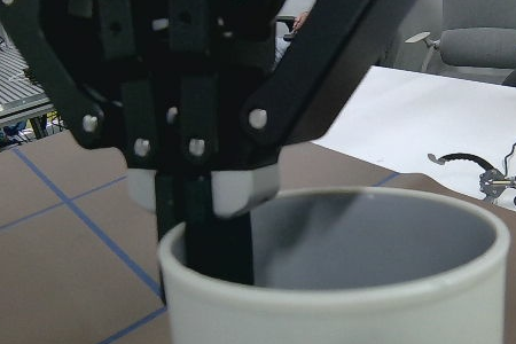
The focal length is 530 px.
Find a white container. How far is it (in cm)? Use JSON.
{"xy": [366, 334], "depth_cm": 11.2}
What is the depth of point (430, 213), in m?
0.178
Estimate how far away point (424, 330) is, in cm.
11.3
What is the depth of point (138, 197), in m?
0.153
